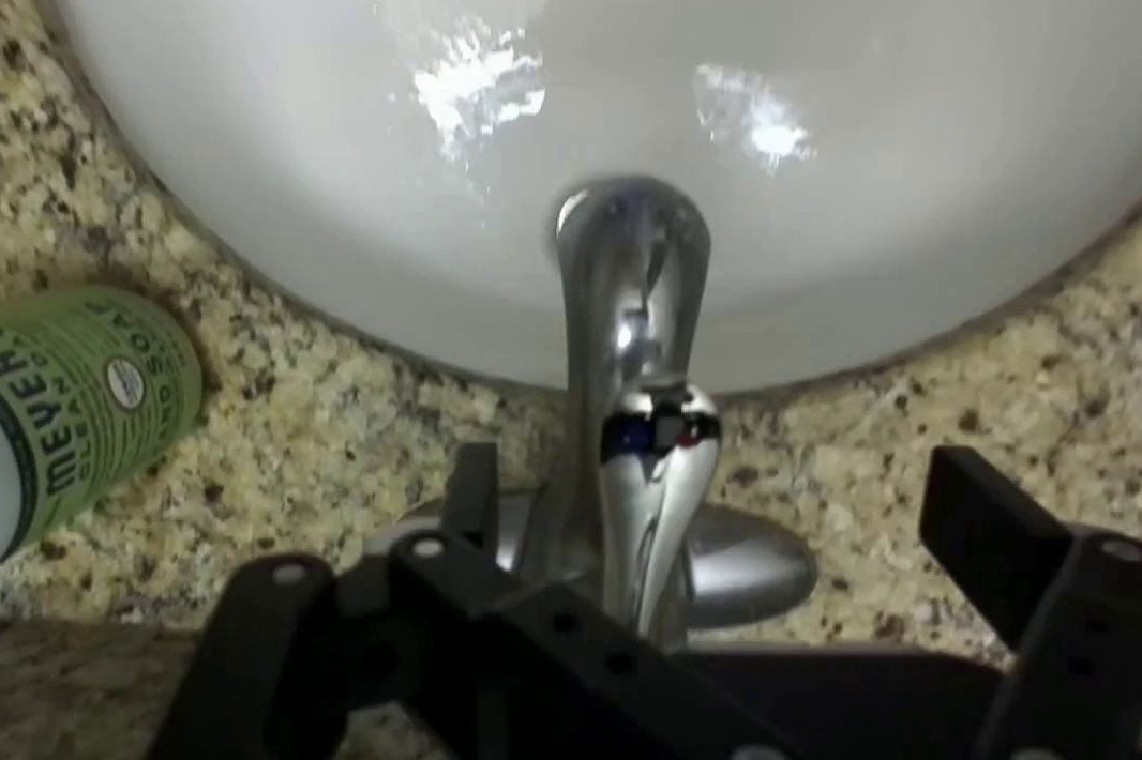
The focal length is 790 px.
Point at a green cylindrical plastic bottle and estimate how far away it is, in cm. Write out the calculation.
Location: (61, 411)
Opposite edges: (1, 300), (51, 526)
Apparent size = sqrt((51 - 1)^2 + (526 - 300)^2) = 231 px
Physical size: about 6.4 cm
Distance from the camera = focal length * physical size / apparent size = 790 * 6.4 / 231 = 21.9 cm
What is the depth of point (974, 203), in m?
0.263
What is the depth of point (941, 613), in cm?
29.4
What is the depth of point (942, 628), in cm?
29.5
